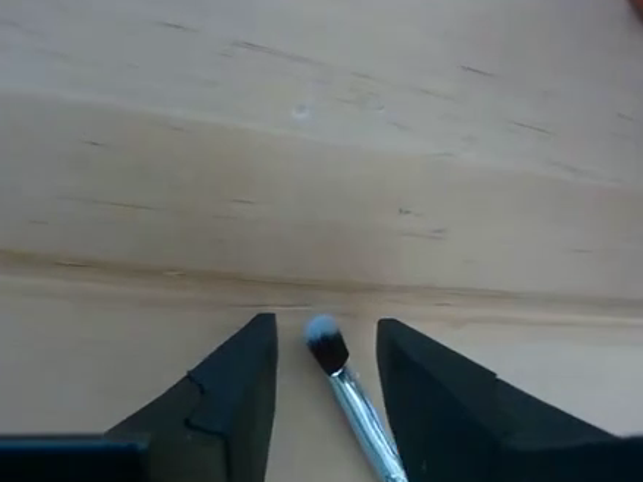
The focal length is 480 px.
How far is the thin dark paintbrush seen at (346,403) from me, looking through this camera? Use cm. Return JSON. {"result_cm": 10.9}
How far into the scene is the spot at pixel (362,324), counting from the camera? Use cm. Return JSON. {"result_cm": 10.8}
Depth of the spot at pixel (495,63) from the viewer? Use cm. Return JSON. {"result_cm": 11.0}
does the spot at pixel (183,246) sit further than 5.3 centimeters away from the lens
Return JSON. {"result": true}
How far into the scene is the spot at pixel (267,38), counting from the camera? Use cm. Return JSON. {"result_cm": 9.4}
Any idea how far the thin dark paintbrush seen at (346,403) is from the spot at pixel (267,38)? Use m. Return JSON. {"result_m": 0.080}
